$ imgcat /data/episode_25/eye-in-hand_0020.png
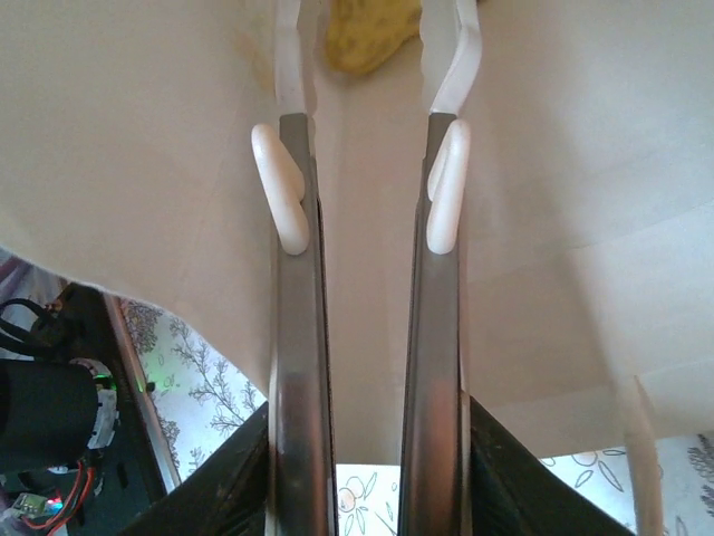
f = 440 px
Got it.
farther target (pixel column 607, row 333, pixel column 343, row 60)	Pixel column 343, row 60
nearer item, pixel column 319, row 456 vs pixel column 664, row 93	Pixel column 319, row 456
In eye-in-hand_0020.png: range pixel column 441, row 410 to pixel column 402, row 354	12.5 cm
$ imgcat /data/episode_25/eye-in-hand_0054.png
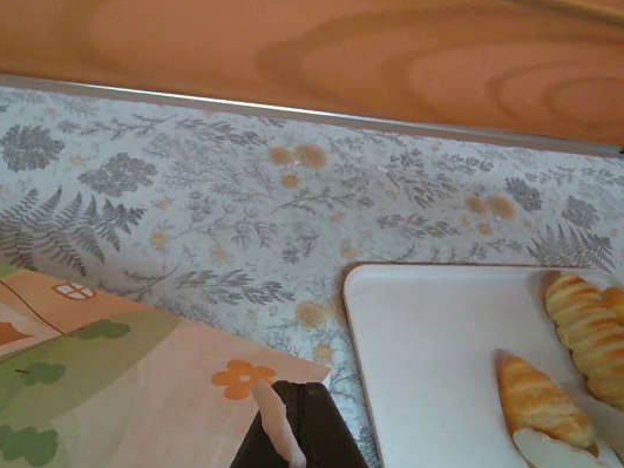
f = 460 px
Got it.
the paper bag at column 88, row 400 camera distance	24.2 cm
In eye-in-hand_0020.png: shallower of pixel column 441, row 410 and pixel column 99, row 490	Pixel column 441, row 410
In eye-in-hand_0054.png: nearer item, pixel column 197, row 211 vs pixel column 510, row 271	Pixel column 197, row 211
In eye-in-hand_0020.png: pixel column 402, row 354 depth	20.1 cm
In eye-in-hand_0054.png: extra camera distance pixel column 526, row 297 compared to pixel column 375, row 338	9.3 cm
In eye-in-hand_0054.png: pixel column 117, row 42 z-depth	50.3 cm
